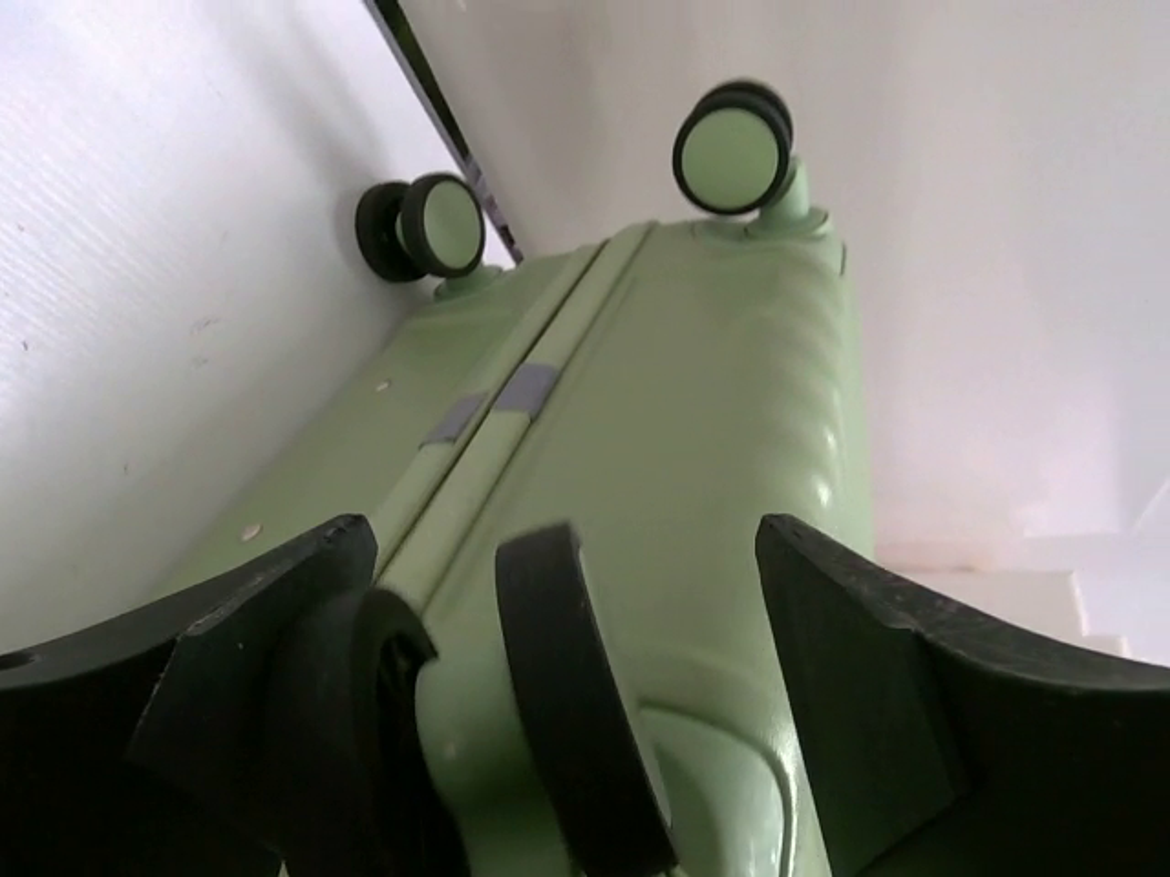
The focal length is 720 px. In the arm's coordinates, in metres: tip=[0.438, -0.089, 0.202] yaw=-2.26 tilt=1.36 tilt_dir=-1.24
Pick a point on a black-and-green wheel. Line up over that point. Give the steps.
Black-and-green wheel: pixel (733, 145)
Going straight down, the gripper lands at: (7, 518)
Gap right in the picture ≈ 0.185 m
Gap up in the picture ≈ 0.172 m
Picture right, in the arm's axes = (cos(yaw), sin(yaw)) = (cos(-2.26), sin(-2.26)) = (-0.636, -0.772)
Picture up, in the arm's axes = (-sin(yaw), cos(yaw)) = (0.772, -0.636)
Move = gap right × picture right + gap up × picture up = 0.185 × (-0.636, -0.772) + 0.172 × (0.772, -0.636) = (0.015, -0.252) m
Goal = tip + move = (0.438, -0.089) + (0.015, -0.252) = (0.453, -0.341) m
Distance to move = √(0.015² + (-0.252)²) = 0.252 m
Lined up before the move (within 0.02 m)? 0.252 ≥ 0.02, so no
